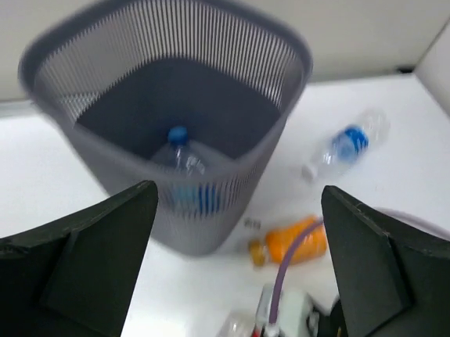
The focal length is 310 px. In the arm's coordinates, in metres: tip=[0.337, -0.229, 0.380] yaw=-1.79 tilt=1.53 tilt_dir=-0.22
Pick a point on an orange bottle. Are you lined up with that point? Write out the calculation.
Orange bottle: at (271, 249)
Spot straight below the gripper: (205, 319)
Gap right in the picture ~ 0.088 m
Gap up in the picture ~ 0.090 m
Picture right, in the arm's axes = (cos(yaw), sin(yaw)) = (cos(-1.79), sin(-1.79)) = (-0.217, -0.976)
Picture up, in the arm's axes = (-sin(yaw), cos(yaw)) = (0.976, -0.217)
Move = gap right * picture right + gap up * picture up = 0.088 * (-0.217, -0.976) + 0.090 * (0.976, -0.217) = (0.069, -0.105) m
New position = tip + move = (0.337, -0.229) + (0.069, -0.105) = (0.406, -0.334) m
Length of the move = sqrt(0.069**2 + (-0.105)**2) = 0.126 m
Lined up (within 0.02 m)? 0.126 >= 0.02, so no
